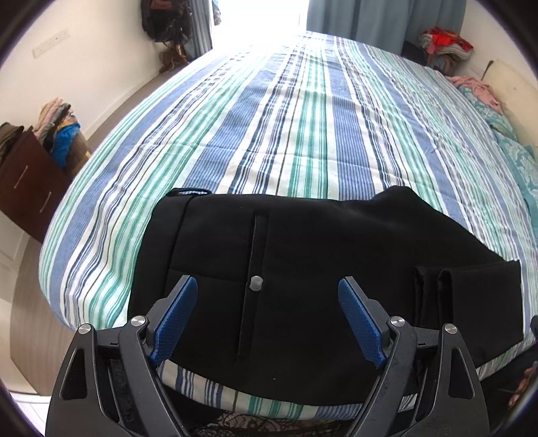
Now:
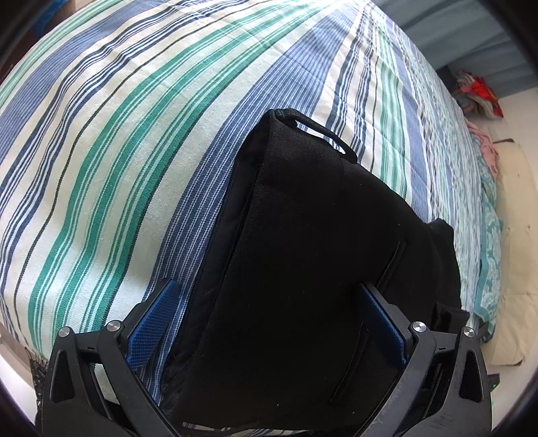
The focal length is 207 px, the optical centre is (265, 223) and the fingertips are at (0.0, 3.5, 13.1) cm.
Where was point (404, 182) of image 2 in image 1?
[324, 179]
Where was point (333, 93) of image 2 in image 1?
[244, 151]
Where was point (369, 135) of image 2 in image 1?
[277, 164]
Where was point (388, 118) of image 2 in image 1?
[305, 138]
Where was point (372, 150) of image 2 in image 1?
[279, 173]
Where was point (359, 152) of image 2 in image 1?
[265, 182]
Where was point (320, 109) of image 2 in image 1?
[230, 170]
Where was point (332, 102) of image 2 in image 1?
[240, 159]
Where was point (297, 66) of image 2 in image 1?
[215, 149]
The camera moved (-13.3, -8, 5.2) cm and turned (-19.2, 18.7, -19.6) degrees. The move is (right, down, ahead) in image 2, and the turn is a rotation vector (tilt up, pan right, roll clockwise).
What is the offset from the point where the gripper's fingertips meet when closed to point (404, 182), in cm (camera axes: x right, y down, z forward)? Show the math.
In image 1: (324, 179)
Lens distortion: too large to triangulate
Depth by eye: about 19.8 cm
Right of the camera: about 16.2 cm
Down from the camera: about -4.7 cm
Offset = (right, down, depth) - fingertips = (16.2, -4.7, 19.8) - (0.0, 3.5, 13.1) = (16.2, -8.2, 6.7) cm
Between the fingers? no
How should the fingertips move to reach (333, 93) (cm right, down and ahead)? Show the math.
In image 1: (244, 151)
Lens distortion: too large to triangulate
Depth by eye: about 16.8 cm
Right of the camera: about 6.7 cm
Down from the camera: about -12.9 cm
Offset = (right, down, depth) - fingertips = (6.7, -12.9, 16.8) - (0.0, 3.5, 13.1) = (6.7, -16.4, 3.7) cm
Between the fingers? no
